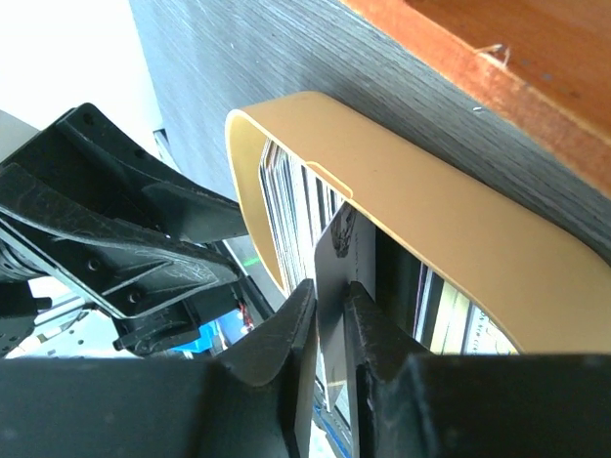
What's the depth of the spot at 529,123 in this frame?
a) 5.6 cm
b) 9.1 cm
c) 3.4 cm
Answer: a
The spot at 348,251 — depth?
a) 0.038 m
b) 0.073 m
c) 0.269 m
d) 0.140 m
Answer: d
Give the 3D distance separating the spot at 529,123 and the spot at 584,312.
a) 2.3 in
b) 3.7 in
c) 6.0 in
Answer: a
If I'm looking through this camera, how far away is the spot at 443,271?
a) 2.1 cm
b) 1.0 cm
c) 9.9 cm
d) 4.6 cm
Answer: c
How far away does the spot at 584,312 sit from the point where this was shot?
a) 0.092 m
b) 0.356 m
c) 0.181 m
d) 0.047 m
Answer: a
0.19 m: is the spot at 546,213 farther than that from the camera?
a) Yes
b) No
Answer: b
